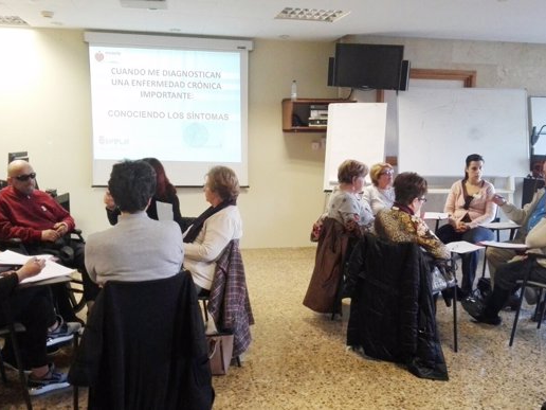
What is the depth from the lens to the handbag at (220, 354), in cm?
257.4
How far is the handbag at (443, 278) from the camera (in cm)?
292.8
